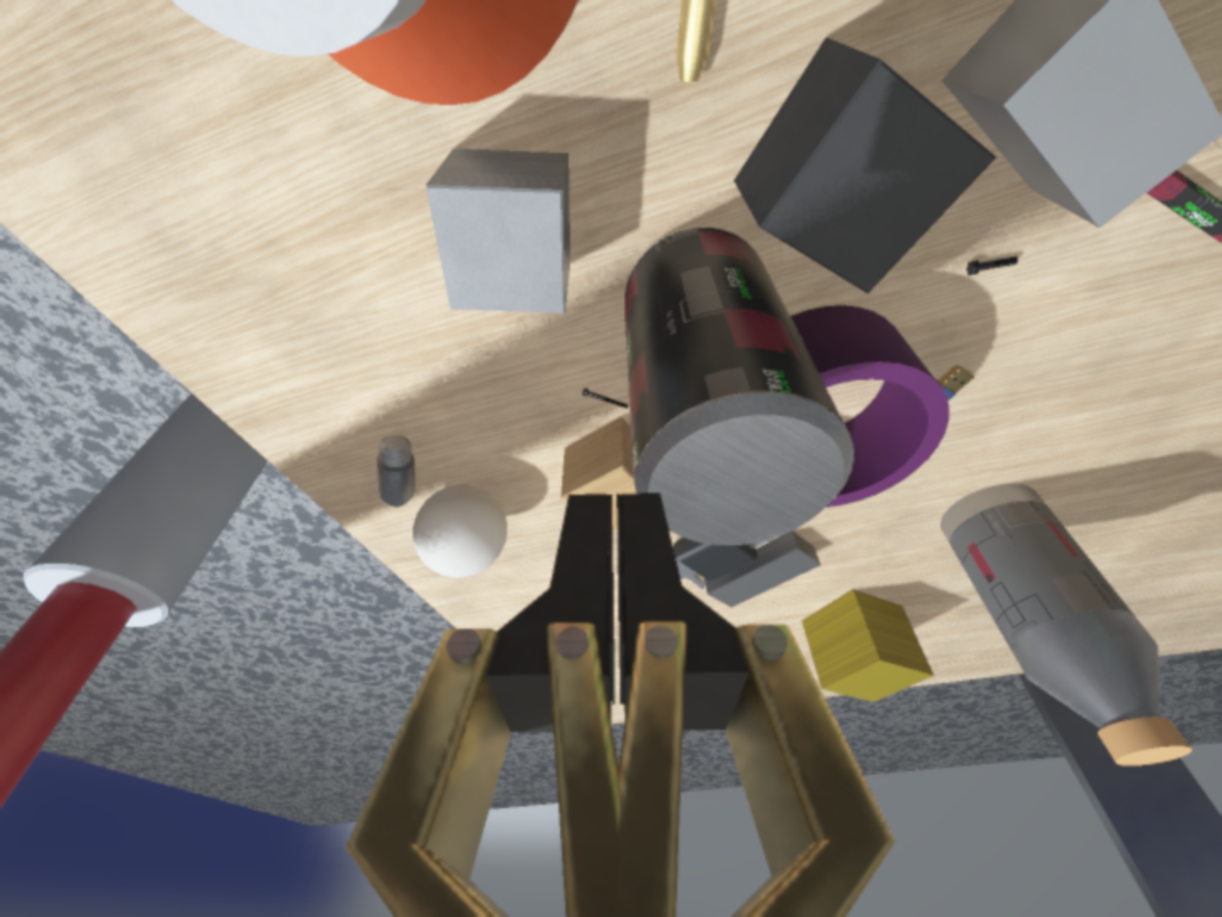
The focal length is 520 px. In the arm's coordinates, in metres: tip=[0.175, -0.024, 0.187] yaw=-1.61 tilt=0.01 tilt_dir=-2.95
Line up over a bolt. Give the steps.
Bolt: pixel (603, 398)
Where the gripper would land: (609, 221)
Error right in the picture ≈ -0.005 m
Error up in the picture ≈ -0.091 m
Picture right, in the arm's axes = (cos(yaw), sin(yaw)) = (cos(-1.61), sin(-1.61)) = (-0.039, -0.999)
Picture up, in the arm's axes = (-sin(yaw), cos(yaw)) = (0.999, -0.039)
Move = error right × picture right + error up × picture up = -0.005 × (-0.039, -0.999) + (-0.091) × (0.999, -0.039) = (-0.091, 0.009) m
Target = tip + move = (0.175, -0.024) + (-0.091, 0.009) = (0.084, -0.015) m
Length of the move = √((-0.091)² + 0.009²) = 0.091 m
Already lined up (within 0.02 m)? 0.091 ≥ 0.02, so no
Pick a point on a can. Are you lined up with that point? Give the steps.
Can: pixel (725, 394)
Where the gripper would land: (609, 221)
Error right in the picture ≈ 0.030 m
Error up in the picture ≈ -0.003 m
Picture right, in the arm's axes = (cos(yaw), sin(yaw)) = (cos(-1.61), sin(-1.61)) = (-0.039, -0.999)
Picture up, in the arm's axes = (-sin(yaw), cos(yaw)) = (0.999, -0.039)
Move = error right × picture right + error up × picture up = 0.030 × (-0.039, -0.999) + (-0.003) × (0.999, -0.039) = (-0.004, -0.030) m
Target = tip + move = (0.175, -0.024) + (-0.004, -0.030) = (0.171, -0.054) m
Length of the move = √((-0.004)² + (-0.030)²) = 0.030 m
Lined up (within 0.02 m)? 0.030 ≥ 0.02, so no
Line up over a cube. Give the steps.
Cube: pixel (599, 464)
Where the gripper would land: (609, 221)
Error right in the picture ≈ -0.007 m
Error up in the picture ≈ -0.115 m
Picture right, in the arm's axes = (cos(yaw), sin(yaw)) = (cos(-1.61), sin(-1.61)) = (-0.039, -0.999)
Picture up, in the arm's axes = (-sin(yaw), cos(yaw)) = (0.999, -0.039)
Move = error right × picture right + error up × picture up = -0.007 × (-0.039, -0.999) + (-0.115) × (0.999, -0.039) = (-0.115, 0.011) m
Target = tip + move = (0.175, -0.024) + (-0.115, 0.011) = (0.060, -0.013) m
Length of the move = √((-0.115)² + 0.011²) = 0.116 m
Already lined up (within 0.02 m)? 0.116 ≥ 0.02, so no
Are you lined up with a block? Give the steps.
Block: pixel (503, 230)
Where the gripper would land: (609, 221)
Error right in the picture ≈ -0.037 m
Error up in the picture ≈ 0.015 m
Picture right, in the arm's axes = (cos(yaw), sin(yaw)) = (cos(-1.61), sin(-1.61)) = (-0.039, -0.999)
Picture up, in the arm's axes = (-sin(yaw), cos(yaw)) = (0.999, -0.039)
Move = error right × picture right + error up × picture up = -0.037 × (-0.039, -0.999) + 0.015 × (0.999, -0.039) = (0.016, 0.036) m
Target = tip + move = (0.175, -0.024) + (0.016, 0.036) = (0.191, 0.012) m
Length of the move = √(0.016² + 0.036²) = 0.039 m
Lined up (within 0.02 m)? 0.039 ≥ 0.02, so no
